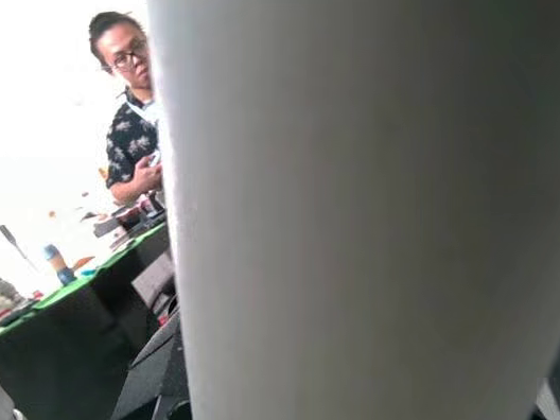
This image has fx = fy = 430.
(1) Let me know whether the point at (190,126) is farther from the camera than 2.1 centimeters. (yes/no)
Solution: Yes.
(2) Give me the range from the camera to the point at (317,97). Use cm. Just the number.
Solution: 4.2
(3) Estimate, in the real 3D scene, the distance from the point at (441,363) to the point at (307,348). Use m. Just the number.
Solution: 0.016
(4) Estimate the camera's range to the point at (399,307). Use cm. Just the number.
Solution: 4.7
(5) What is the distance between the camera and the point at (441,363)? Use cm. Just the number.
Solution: 5.0
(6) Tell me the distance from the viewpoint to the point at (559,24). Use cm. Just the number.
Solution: 4.0
